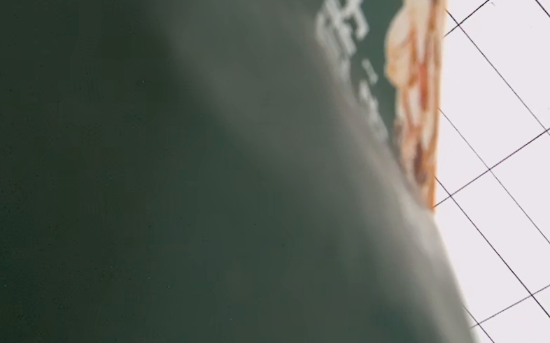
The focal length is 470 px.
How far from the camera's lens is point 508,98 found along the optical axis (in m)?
0.628

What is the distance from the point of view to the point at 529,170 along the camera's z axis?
65.7cm

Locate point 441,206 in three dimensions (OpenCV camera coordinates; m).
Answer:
(0.234, 0.040, 0.702)

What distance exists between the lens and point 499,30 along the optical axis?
0.597 m

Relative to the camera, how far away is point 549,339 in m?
0.743

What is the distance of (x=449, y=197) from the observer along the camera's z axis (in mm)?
695

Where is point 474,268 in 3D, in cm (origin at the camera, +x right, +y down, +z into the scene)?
(28.3, 12.3, 72.7)

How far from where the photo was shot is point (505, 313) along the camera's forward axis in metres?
0.740

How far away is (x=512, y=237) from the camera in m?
0.696

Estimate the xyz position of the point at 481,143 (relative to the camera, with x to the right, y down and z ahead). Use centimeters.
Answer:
(27.6, -4.0, 65.7)

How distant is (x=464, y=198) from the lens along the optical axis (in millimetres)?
688

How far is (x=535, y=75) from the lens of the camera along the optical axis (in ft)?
2.003
